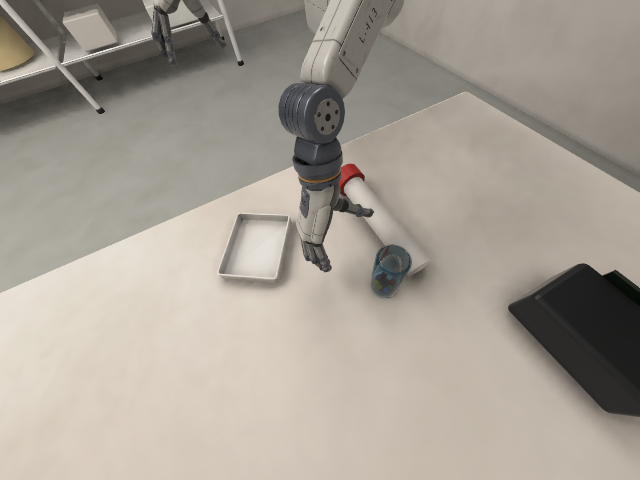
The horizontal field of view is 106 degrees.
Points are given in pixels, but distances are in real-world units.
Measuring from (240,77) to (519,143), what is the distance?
294.7cm

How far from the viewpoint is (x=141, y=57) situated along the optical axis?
314.4 cm

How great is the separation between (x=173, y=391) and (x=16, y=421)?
0.276 m

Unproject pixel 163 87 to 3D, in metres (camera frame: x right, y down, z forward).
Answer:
(-1.782, -1.737, 2.736)

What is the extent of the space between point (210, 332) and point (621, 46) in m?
2.532

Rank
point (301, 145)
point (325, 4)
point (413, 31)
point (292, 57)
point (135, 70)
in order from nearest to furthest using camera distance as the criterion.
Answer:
1. point (301, 145)
2. point (325, 4)
3. point (413, 31)
4. point (292, 57)
5. point (135, 70)

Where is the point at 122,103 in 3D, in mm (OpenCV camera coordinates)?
(-2167, -1498, 2636)

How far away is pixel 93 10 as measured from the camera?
7.000 ft

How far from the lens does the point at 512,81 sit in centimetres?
195.1

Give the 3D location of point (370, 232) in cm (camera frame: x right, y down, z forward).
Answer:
(11.4, -1.7, 54.4)

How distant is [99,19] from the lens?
212.9cm

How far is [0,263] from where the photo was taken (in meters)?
1.670

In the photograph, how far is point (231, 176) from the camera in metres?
1.901

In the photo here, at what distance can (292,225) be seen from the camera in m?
0.573

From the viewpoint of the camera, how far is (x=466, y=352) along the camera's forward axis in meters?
0.408

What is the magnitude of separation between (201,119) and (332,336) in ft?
8.575

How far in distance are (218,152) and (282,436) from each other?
7.071ft

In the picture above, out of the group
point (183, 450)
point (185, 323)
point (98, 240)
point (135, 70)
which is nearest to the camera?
point (183, 450)

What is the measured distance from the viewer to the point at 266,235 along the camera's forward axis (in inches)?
22.05

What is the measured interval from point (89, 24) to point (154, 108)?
723 millimetres

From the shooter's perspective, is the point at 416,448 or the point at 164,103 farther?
the point at 164,103

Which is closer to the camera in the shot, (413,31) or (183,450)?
(183,450)

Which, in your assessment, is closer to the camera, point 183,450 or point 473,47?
point 183,450
